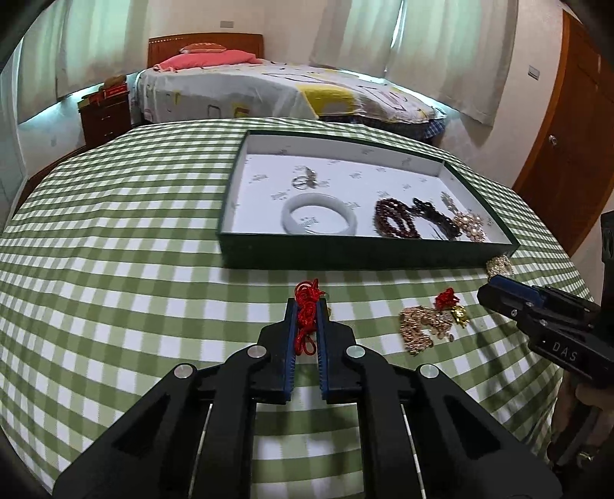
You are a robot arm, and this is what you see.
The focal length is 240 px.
Looking at this photo, what's the depth of the spot at pixel (241,164) in metres? A rough figure will do. Just the number.
0.25

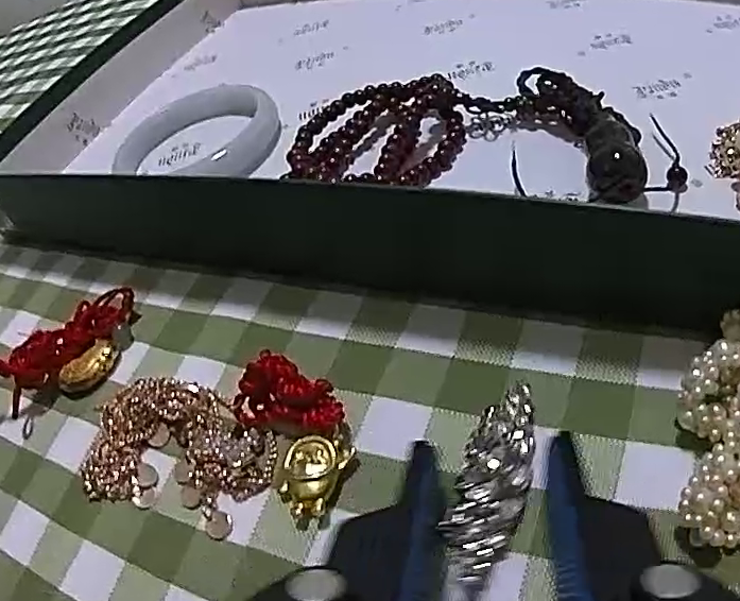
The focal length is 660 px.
Looking at this photo, what's the depth of the spot at pixel (661,578) in metres? A rough figure will do. Just the number.
0.07

